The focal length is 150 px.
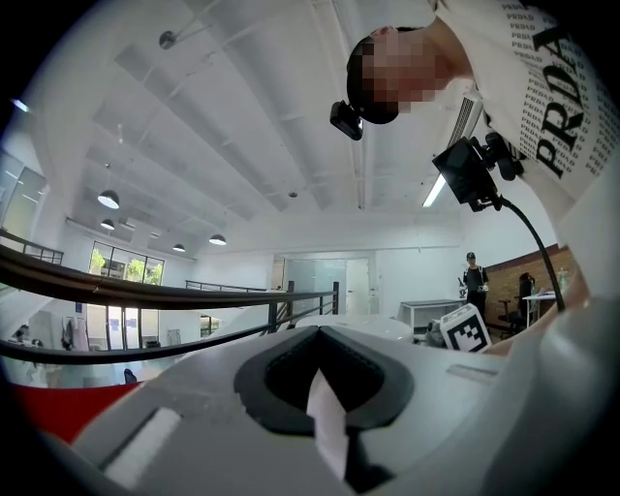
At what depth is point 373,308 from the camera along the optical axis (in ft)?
13.129

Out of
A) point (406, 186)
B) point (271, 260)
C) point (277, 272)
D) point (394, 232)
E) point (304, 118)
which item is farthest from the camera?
point (277, 272)

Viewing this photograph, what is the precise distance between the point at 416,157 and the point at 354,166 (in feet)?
4.254

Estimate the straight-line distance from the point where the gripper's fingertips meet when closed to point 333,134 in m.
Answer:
3.011

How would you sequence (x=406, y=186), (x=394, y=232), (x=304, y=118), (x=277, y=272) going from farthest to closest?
(x=277, y=272)
(x=394, y=232)
(x=406, y=186)
(x=304, y=118)

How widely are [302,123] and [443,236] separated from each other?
14.942 ft

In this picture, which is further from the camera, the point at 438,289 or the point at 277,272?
the point at 277,272

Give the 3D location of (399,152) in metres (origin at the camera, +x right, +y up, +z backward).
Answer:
(1.695, 1.921, -2.222)

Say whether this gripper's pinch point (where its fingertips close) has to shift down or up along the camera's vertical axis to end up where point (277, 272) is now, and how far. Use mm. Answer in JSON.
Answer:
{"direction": "down", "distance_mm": 820}

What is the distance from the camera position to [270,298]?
92.1 cm

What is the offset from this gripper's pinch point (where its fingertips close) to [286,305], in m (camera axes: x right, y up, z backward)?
(-0.732, -1.474, -3.780)

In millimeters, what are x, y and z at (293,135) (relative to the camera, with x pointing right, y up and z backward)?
(-353, 2174, -2253)

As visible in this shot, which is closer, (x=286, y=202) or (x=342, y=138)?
(x=342, y=138)

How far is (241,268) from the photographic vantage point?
5.180 metres

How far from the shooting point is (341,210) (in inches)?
174.65

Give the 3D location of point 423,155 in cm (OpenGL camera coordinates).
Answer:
(220.0, 189.6, -210.7)

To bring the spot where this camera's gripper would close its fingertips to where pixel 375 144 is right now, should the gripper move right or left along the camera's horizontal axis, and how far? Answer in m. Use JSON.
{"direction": "right", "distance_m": 1.169}

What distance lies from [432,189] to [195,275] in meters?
9.247

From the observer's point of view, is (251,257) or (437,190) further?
(251,257)

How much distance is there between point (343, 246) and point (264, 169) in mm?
3001

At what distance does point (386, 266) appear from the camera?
12.603 ft

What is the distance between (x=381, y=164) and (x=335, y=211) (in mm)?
2080

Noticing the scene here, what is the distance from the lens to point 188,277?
229.38 inches

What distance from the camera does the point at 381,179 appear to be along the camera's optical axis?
3054 mm

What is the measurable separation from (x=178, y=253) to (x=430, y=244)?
980.0cm

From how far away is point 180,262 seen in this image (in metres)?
5.458

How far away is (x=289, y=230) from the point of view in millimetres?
4849
